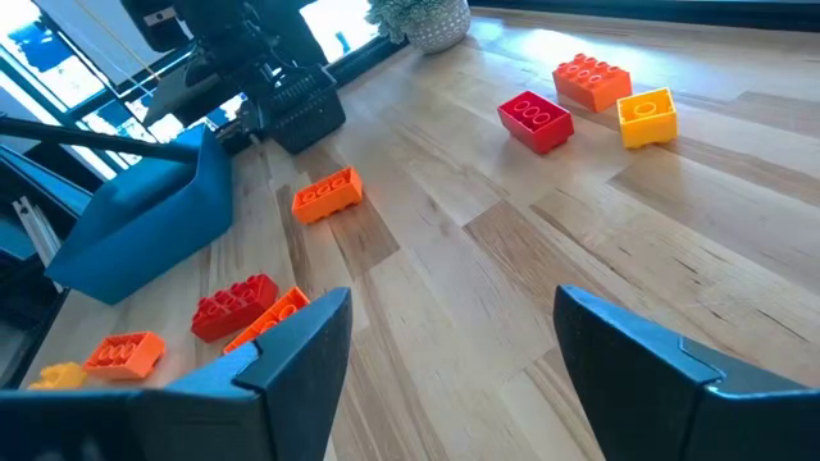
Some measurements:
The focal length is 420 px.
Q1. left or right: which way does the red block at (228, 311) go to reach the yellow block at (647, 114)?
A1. right

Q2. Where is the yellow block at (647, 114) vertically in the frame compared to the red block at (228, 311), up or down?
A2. up

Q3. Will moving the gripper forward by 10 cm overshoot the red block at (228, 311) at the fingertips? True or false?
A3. False.

